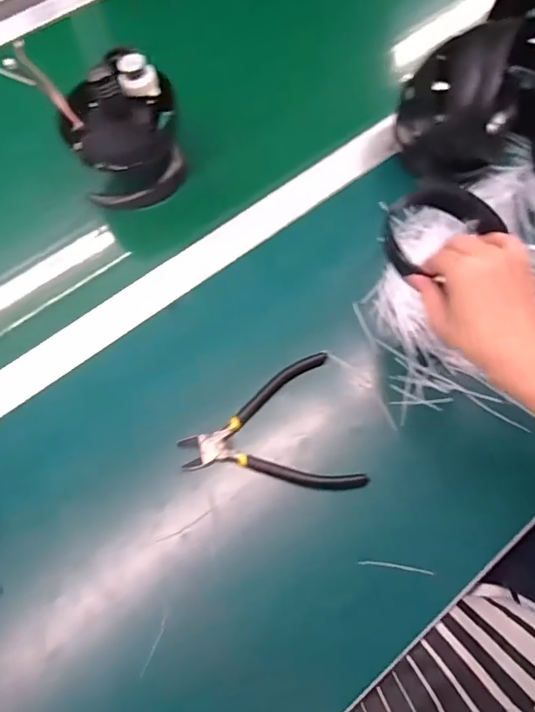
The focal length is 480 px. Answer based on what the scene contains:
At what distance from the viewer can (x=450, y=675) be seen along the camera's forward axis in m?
0.355

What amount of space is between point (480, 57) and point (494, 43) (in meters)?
0.013

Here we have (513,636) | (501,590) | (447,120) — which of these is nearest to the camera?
(513,636)

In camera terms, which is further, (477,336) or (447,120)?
(447,120)

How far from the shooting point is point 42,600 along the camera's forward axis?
0.376 meters

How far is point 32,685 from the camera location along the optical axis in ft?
1.148

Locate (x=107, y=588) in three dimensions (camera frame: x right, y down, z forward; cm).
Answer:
(-12.6, 18.4, 38.2)

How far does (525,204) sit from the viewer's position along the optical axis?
1.663 ft

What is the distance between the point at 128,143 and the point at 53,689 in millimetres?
471

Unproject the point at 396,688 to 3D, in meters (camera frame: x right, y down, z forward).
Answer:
(0.101, 0.262, 0.381)

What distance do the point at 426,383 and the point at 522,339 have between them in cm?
12.0

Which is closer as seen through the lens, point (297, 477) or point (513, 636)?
point (513, 636)

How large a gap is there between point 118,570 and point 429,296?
1.073 ft

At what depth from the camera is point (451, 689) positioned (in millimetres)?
338

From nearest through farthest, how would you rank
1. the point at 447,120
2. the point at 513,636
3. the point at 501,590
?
the point at 513,636, the point at 447,120, the point at 501,590

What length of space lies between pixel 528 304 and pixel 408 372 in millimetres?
132

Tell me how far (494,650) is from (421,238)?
0.356 meters

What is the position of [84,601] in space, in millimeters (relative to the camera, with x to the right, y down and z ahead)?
(-142, 191, 376)

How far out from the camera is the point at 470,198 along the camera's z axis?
1.447 ft

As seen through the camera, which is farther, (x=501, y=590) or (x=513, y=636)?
(x=501, y=590)

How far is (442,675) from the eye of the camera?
36.1 cm

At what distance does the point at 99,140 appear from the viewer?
46.7 cm

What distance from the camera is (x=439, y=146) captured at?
473mm
